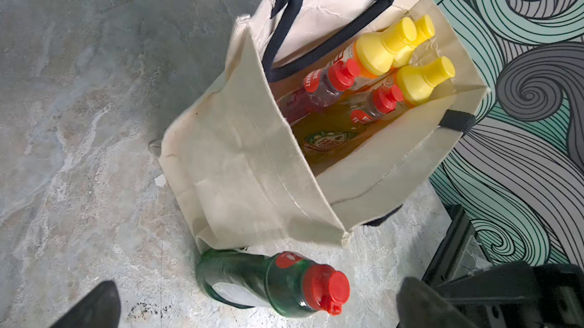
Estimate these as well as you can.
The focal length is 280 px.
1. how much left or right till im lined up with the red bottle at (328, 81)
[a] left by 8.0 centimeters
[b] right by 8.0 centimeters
b
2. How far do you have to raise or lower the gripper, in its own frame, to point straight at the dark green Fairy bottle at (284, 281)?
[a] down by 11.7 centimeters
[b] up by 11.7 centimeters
a
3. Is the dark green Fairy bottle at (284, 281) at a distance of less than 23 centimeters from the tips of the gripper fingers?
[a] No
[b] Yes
b
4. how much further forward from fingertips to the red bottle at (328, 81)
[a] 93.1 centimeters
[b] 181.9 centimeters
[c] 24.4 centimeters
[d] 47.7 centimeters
c
